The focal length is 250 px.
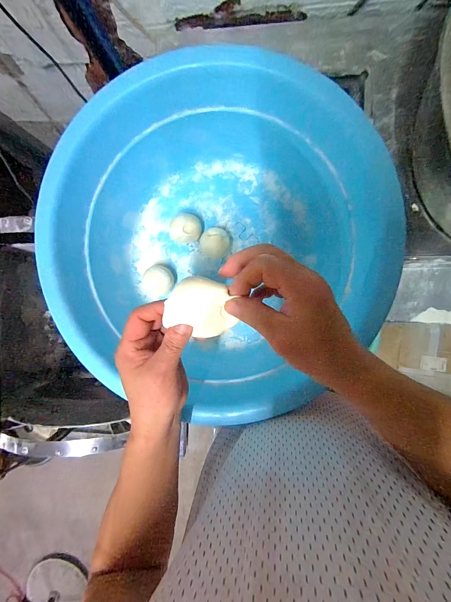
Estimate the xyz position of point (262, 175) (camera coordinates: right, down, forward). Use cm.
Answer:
(7.4, -24.6, 48.8)

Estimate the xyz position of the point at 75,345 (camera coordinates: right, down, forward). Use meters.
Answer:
(-0.231, 0.069, 0.383)

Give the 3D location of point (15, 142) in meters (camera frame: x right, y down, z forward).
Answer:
(-0.742, -0.559, 0.875)

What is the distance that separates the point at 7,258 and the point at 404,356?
5.957ft

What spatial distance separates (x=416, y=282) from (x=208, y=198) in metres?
1.116

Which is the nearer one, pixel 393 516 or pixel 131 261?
pixel 393 516

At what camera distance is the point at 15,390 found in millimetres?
663

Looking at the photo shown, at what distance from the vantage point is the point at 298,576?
17.7 centimetres

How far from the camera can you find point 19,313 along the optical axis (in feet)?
2.169

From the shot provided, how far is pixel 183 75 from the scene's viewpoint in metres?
0.346

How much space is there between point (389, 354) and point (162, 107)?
1.571m

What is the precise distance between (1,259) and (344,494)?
821 millimetres

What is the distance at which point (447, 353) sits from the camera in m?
1.432

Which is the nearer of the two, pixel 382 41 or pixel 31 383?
pixel 382 41

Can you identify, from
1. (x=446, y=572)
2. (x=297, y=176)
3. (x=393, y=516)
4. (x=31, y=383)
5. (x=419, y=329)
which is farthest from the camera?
(x=419, y=329)

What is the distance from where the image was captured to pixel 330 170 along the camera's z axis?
0.371m

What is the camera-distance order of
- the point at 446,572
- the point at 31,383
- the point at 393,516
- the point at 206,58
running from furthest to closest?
the point at 31,383
the point at 206,58
the point at 393,516
the point at 446,572

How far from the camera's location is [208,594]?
0.186 metres

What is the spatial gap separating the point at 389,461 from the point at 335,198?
353mm

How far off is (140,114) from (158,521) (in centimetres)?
56.1

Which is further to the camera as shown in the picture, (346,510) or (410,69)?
(410,69)

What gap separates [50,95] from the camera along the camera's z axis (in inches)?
28.49

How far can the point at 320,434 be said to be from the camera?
30.0 centimetres
